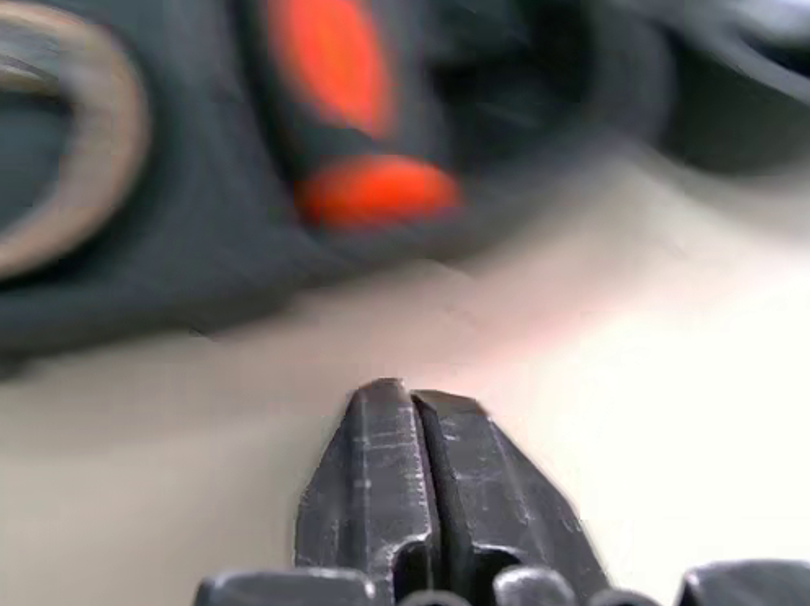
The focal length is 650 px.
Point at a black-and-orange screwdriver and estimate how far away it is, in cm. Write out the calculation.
Pixel: (356, 121)
Edges: (268, 125), (429, 82)
Size in the image = √((429 - 268)² + (125 - 82)²) = 167 px
Actual size ≈ 2.8 cm
Distance = focal length · actual size / size in the image = 650 · 2.8 / 167 = 10.9 cm
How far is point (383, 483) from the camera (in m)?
0.07
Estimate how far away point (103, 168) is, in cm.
11.4
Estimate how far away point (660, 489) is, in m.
0.10
